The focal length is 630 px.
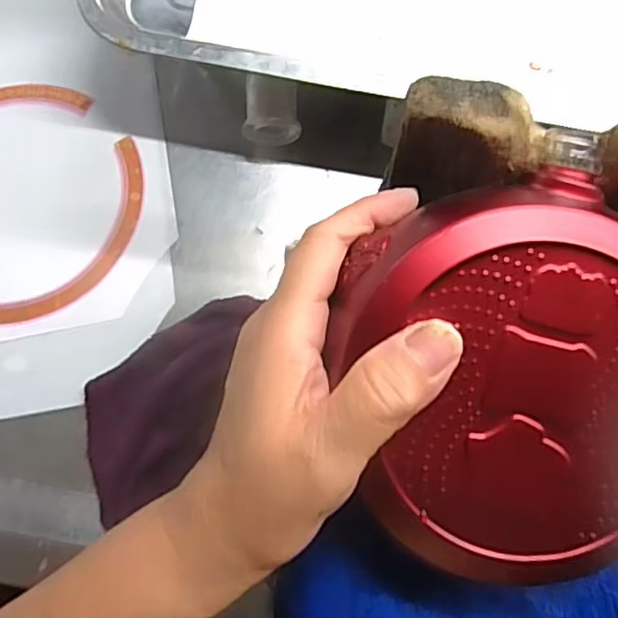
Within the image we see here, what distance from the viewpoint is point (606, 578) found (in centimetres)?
26.5

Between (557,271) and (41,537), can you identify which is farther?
(41,537)

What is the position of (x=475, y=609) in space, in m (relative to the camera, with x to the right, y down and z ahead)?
(0.067, 0.118, 0.271)

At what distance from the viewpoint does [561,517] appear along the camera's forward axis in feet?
0.742

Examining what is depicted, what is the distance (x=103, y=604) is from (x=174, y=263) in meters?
0.171

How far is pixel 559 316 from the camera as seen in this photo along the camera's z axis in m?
0.210

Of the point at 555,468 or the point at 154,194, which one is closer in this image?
the point at 555,468

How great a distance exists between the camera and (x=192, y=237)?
0.350 meters

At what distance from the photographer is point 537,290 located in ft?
0.683

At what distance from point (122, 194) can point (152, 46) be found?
9.1 centimetres

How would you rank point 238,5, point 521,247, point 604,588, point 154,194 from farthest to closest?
point 154,194 > point 238,5 > point 604,588 > point 521,247

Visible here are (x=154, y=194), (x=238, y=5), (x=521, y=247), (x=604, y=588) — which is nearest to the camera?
(x=521, y=247)

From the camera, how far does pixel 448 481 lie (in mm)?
223

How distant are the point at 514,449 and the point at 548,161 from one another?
10.4 cm

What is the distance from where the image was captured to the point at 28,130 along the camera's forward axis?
35.6 cm

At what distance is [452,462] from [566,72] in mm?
208

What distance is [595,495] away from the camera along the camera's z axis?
0.224 m

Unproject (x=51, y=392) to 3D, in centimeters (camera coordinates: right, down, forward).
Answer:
(-13.2, 4.0, 33.6)

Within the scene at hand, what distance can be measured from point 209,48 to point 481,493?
8.83 inches

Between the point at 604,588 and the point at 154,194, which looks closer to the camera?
the point at 604,588

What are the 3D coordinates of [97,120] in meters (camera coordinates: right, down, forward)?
(-0.123, -0.111, 0.360)

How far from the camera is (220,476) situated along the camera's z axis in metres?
0.220

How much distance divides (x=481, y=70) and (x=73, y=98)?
0.233 meters
